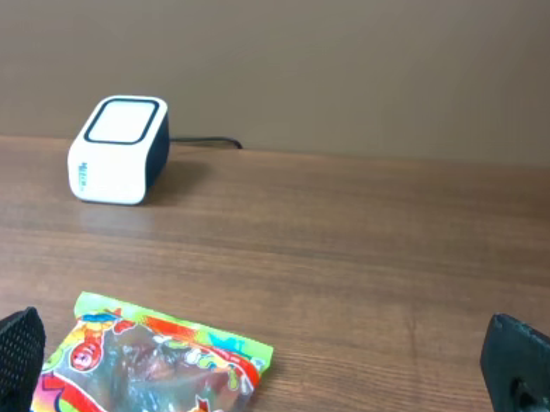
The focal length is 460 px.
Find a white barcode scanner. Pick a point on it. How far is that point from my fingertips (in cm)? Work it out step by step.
Where the fingertips would meet: at (262, 334), depth ≈ 9.5 cm
White barcode scanner: at (121, 142), depth ≈ 49.3 cm
Ahead = object depth − fingertip depth = 49.3 − 9.5 = 39.8 cm
Right of the fingertips ≈ -15.3 cm
Down from the fingertips ≈ -6.1 cm
Total distance = √(ahead² + right² + down²) = √(39.8² + (-15.3)² + (-6.1)²) = 43.1 cm
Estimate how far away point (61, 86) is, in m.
0.639
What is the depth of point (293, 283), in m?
0.387
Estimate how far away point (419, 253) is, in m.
0.425
